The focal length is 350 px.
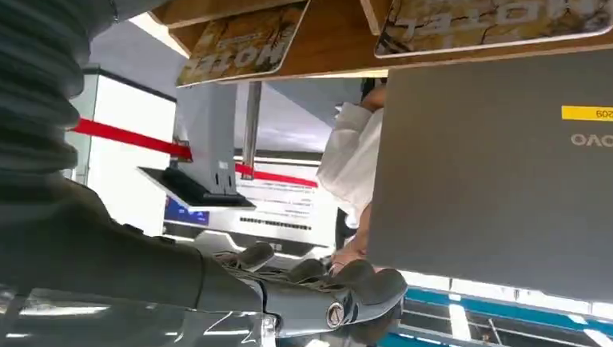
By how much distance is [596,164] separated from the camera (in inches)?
10.56

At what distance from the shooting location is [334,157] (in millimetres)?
908

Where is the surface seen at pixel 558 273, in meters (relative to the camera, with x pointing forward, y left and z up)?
(0.251, -0.188, -0.074)

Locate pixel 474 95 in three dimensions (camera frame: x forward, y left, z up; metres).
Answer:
(0.306, -0.149, 0.069)

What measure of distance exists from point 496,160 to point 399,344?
4.368 metres

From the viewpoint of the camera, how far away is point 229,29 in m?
0.165

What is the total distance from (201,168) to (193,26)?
128.6 cm

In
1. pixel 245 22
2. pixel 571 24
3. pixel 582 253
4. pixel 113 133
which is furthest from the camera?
pixel 113 133

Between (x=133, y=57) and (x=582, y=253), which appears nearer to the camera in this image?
(x=582, y=253)

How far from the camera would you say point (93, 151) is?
9.436 ft

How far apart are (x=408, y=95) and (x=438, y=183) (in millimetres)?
87

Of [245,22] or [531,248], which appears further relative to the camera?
[531,248]

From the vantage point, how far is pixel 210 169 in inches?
55.59

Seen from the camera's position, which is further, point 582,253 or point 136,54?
point 136,54

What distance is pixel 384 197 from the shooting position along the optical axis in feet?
0.972

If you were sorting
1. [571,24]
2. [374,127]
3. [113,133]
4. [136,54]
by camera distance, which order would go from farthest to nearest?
[136,54] > [113,133] > [374,127] > [571,24]

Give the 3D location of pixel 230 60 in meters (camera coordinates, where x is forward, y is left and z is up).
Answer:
(0.152, 0.033, 0.049)

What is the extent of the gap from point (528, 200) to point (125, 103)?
3219mm

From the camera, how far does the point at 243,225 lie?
6.842 m

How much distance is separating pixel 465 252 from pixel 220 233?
6.924m

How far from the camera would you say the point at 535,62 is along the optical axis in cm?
30.3

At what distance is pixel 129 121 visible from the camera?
9.774 ft

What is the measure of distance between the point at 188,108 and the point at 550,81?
138.4cm
